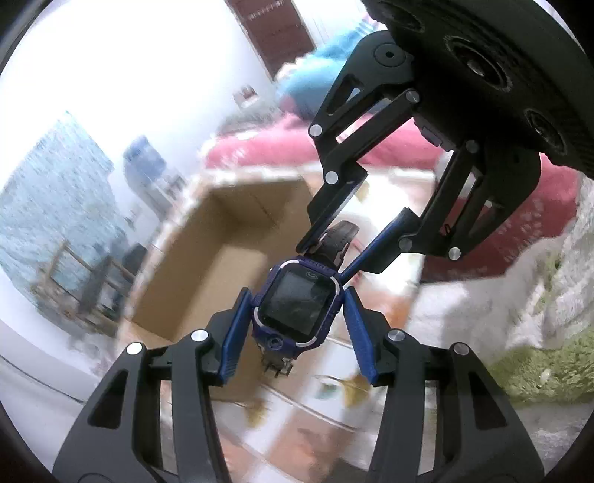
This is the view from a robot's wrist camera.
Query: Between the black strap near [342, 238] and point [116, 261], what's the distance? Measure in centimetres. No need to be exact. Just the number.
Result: 198
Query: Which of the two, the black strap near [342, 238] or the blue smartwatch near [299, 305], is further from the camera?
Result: black strap
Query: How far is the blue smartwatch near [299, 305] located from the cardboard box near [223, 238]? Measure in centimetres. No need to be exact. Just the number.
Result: 40
